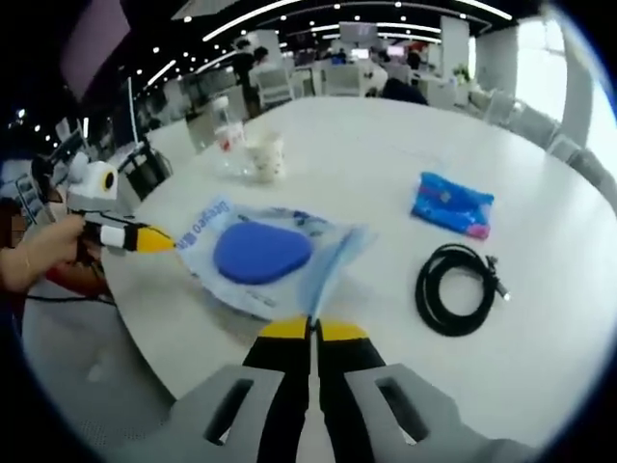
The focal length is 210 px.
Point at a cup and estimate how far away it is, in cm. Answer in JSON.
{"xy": [264, 147], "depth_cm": 32.8}
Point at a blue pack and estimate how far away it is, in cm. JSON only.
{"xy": [457, 207], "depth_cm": 25.1}
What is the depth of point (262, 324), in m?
0.197
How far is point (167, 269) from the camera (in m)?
0.265
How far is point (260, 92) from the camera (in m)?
2.267
